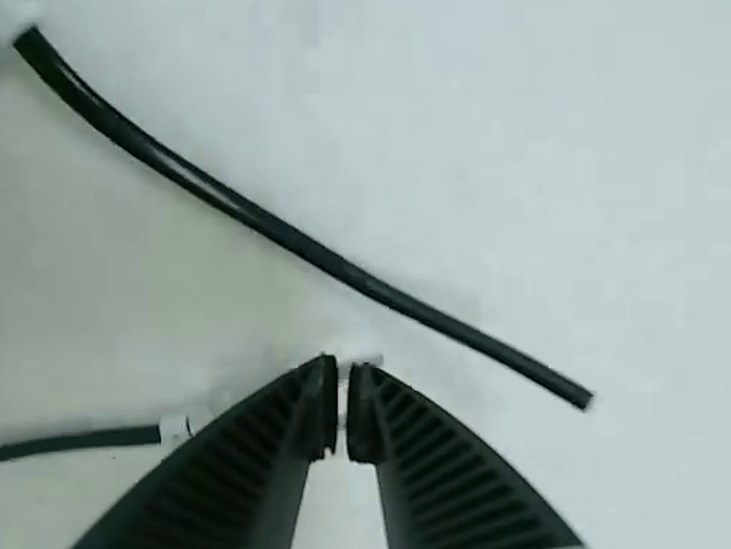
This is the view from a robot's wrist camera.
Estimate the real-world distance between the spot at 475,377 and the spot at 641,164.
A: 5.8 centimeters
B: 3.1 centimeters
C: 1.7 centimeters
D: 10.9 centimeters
A
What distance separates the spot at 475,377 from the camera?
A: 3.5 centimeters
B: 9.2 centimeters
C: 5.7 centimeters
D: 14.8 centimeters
D
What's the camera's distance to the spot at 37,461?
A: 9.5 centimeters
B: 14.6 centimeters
B
